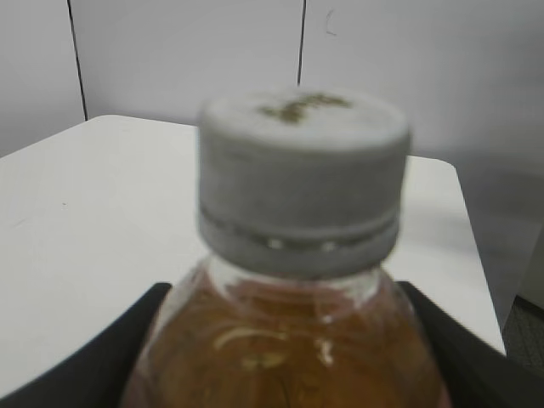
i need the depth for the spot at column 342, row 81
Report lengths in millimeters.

625 millimetres

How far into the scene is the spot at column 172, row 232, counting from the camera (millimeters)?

405 millimetres

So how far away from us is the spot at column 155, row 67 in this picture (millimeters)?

658 millimetres

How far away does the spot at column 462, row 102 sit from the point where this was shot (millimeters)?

588 millimetres

